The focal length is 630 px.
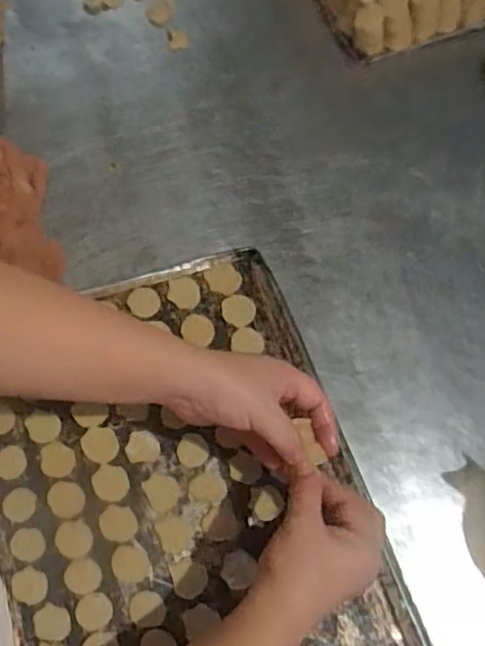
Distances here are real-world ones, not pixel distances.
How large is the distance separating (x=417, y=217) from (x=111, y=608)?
50.9 cm

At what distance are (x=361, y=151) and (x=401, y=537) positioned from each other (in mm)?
421

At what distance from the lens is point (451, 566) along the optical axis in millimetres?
600

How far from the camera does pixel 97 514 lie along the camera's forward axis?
20.31 inches

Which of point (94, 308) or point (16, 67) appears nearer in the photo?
point (94, 308)

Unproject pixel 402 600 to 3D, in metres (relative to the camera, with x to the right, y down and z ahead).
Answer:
(0.130, 0.241, 0.551)

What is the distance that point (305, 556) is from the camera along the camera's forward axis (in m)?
0.440

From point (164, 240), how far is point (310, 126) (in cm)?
21.9

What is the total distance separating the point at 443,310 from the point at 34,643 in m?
0.513

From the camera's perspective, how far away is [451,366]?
685 mm

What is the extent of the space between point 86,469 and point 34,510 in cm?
5.8

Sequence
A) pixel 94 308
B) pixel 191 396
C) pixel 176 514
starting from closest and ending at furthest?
1. pixel 94 308
2. pixel 191 396
3. pixel 176 514

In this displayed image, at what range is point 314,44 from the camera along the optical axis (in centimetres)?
80.9

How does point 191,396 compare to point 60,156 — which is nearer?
point 191,396

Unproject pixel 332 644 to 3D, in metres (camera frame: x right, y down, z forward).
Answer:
(0.070, 0.271, 0.522)

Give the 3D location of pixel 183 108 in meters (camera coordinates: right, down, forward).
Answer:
(-0.078, -0.237, 0.744)

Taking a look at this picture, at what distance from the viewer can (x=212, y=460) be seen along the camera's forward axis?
56.1 centimetres

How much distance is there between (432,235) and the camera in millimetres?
735

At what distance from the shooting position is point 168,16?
2.590 ft

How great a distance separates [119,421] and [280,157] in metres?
0.363

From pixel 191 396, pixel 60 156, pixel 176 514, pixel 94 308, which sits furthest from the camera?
pixel 60 156

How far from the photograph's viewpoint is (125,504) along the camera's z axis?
525 mm
